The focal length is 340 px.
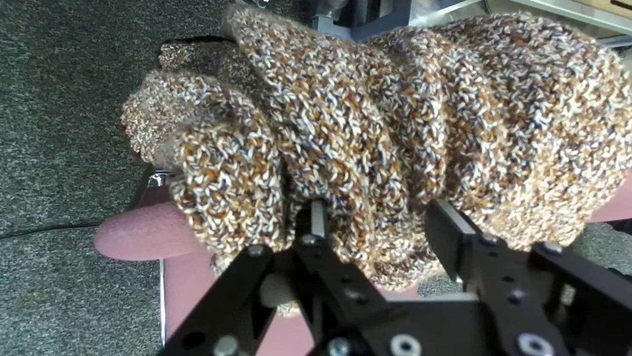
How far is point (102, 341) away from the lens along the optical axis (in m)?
0.901

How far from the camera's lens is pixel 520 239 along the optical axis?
0.208 meters

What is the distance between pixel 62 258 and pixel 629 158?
103.5 centimetres

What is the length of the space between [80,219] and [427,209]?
35.99 inches

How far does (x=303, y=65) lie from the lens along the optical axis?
0.163m

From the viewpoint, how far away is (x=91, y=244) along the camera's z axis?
33.26 inches

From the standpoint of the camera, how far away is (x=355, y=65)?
0.180 m

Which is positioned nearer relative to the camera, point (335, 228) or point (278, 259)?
point (278, 259)

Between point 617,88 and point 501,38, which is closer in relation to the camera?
point 617,88

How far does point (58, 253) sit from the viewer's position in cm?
82.4

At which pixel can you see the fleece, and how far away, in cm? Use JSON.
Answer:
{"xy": [355, 134], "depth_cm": 15.0}

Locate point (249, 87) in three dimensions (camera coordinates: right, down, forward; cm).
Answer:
(-3.1, -4.5, 17.0)

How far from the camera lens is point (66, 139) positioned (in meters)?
0.778

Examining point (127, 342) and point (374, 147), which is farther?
point (127, 342)

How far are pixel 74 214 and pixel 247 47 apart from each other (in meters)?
0.858

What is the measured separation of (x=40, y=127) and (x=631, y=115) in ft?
3.179

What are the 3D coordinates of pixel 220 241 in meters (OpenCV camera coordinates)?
(-0.038, 0.027, 0.142)

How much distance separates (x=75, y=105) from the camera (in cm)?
76.9
